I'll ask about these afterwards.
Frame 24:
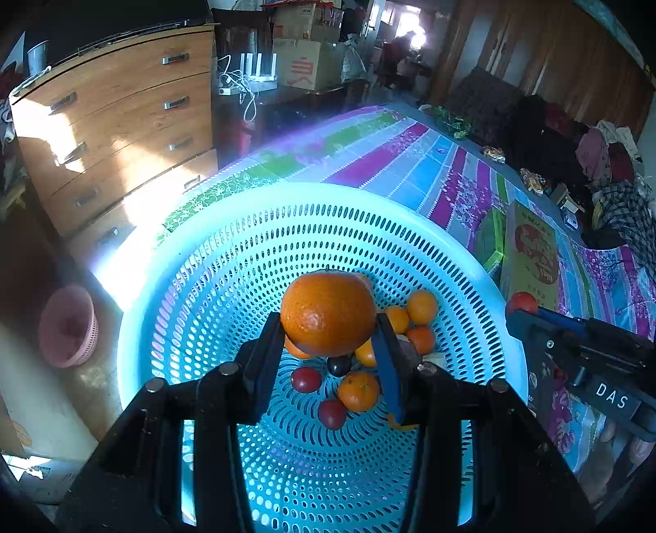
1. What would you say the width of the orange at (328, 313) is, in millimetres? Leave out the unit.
41
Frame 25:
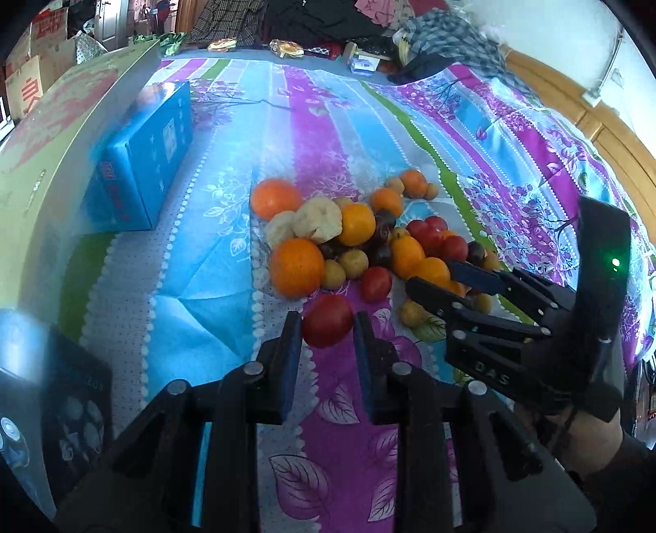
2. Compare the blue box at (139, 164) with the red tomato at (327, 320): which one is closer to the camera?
red tomato
